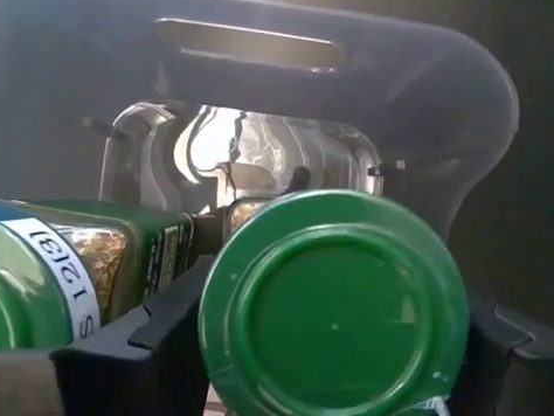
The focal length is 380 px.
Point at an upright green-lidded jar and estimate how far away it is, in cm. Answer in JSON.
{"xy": [334, 302], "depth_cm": 6.2}
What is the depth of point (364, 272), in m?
0.062
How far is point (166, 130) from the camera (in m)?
0.169
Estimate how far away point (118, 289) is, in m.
0.084
